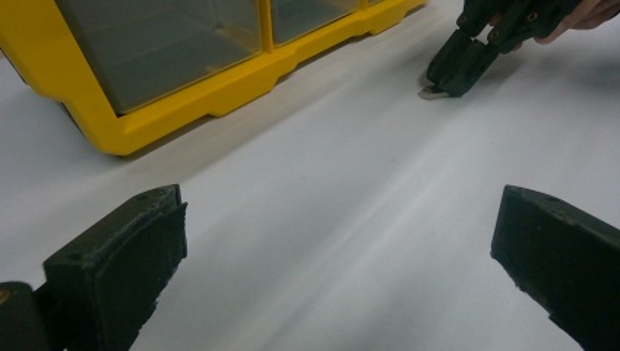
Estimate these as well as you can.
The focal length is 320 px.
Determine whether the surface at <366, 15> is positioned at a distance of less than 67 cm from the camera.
yes

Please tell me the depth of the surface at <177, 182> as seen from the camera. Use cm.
19.0

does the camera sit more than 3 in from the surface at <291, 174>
yes

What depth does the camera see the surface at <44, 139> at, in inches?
8.3

